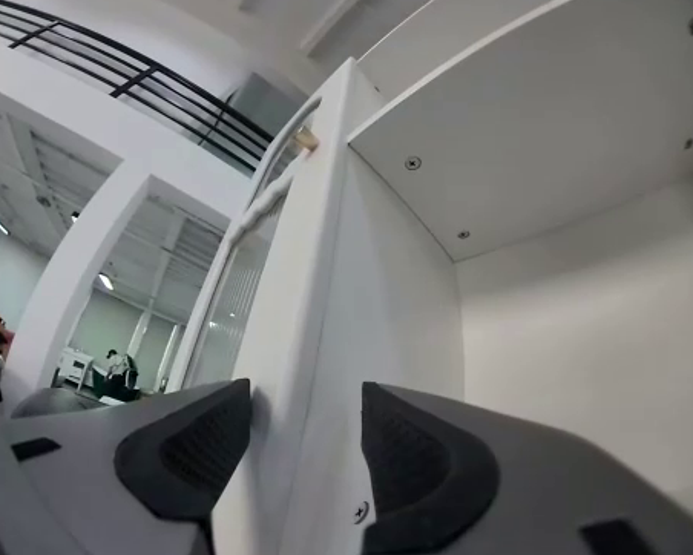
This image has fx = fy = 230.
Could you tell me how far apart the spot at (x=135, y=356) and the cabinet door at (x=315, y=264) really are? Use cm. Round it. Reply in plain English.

approx 709 centimetres

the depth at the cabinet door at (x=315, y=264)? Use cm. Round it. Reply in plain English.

I'd estimate 13 centimetres.

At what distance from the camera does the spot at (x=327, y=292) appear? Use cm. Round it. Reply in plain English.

13 centimetres.

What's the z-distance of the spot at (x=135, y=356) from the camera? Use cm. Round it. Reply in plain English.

431 centimetres, roughly.

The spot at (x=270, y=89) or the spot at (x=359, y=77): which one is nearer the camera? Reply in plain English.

The closer one is the spot at (x=359, y=77).

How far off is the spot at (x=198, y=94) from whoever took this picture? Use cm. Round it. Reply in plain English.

165 centimetres.

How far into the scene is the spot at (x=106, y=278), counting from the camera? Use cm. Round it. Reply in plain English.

Estimated at 311 centimetres.

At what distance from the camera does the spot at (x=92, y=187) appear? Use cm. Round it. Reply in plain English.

140 centimetres.

